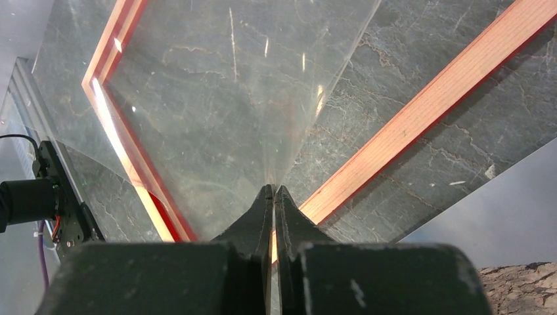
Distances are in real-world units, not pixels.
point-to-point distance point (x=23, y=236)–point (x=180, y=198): 46.5 cm.
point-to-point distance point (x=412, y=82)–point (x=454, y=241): 10.0 cm.
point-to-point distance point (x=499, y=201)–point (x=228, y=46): 23.6 cm.
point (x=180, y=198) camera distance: 30.0 cm.
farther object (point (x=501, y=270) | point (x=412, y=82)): Point (x=412, y=82).
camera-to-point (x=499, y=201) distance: 15.2 cm.
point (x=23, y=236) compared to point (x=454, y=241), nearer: Point (x=454, y=241).
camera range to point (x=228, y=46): 26.2 cm.
